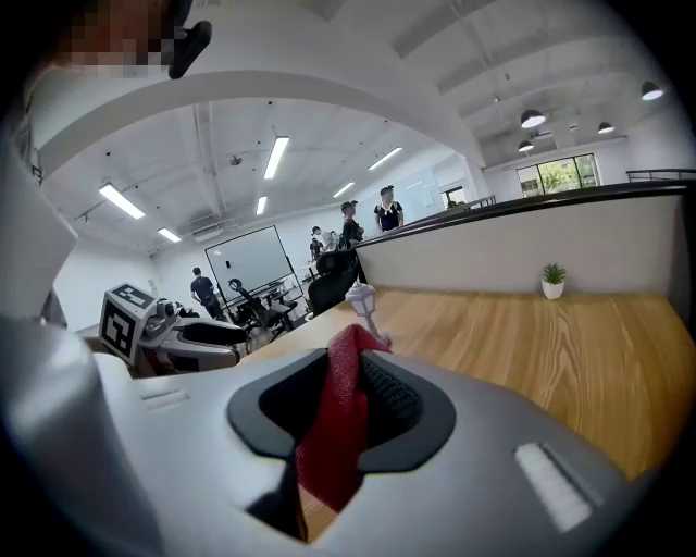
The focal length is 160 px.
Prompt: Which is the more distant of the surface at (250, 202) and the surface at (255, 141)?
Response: It would be the surface at (250, 202).

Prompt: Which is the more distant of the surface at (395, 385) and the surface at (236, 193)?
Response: It would be the surface at (236, 193).

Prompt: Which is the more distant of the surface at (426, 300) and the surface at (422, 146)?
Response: It would be the surface at (422, 146).

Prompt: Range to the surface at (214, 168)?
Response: The camera is 8.2 feet from the surface at (214, 168).

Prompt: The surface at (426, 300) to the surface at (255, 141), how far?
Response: Straight line: 13.1 feet.

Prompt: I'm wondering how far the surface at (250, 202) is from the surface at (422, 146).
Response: Approximately 18.5 feet.

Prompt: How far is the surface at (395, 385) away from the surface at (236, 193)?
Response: 18.0 feet

